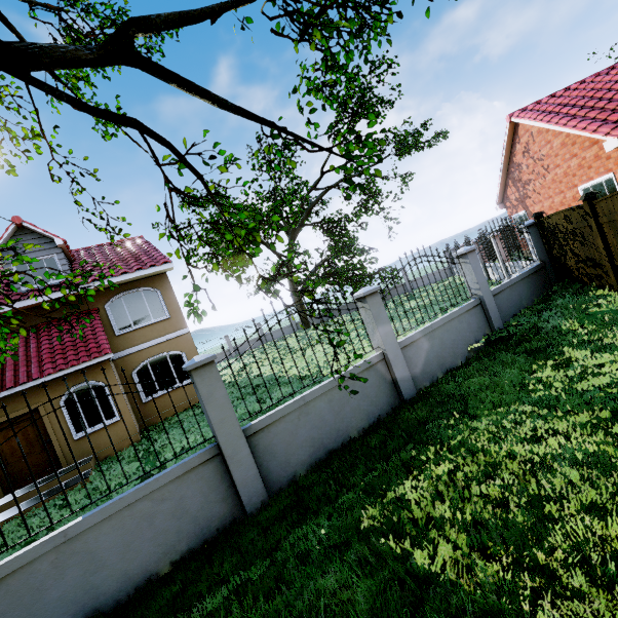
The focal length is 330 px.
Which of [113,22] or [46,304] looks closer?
[46,304]

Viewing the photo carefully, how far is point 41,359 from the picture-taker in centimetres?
1096

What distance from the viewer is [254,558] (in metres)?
3.97

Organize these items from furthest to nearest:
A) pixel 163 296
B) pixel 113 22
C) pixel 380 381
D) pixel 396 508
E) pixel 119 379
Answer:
1. pixel 163 296
2. pixel 119 379
3. pixel 113 22
4. pixel 380 381
5. pixel 396 508

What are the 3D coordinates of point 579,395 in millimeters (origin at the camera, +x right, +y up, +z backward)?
(3953, -1273, -4835)

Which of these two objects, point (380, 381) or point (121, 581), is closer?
point (121, 581)

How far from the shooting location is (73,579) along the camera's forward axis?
13.5 feet

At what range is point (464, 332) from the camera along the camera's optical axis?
8.29 m

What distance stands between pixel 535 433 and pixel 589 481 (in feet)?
3.39

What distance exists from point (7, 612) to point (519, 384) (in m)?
7.84

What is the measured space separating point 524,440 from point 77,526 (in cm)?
587

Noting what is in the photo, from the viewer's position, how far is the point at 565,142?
12.0 metres

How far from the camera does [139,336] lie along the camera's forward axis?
13930 mm

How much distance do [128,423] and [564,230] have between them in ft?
48.9

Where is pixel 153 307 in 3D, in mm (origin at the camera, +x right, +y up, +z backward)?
(-6851, 56, -14406)

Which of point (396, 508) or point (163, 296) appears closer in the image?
point (396, 508)

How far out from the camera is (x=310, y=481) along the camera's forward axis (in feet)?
17.5

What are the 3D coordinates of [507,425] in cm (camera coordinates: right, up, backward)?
(286, -168, -475)

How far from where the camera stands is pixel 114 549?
435 centimetres

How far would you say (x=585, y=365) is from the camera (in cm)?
569

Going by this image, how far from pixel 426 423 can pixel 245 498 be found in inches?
129

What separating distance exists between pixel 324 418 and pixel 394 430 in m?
1.26

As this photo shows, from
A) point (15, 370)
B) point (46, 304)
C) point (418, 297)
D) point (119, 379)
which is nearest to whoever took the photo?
point (46, 304)
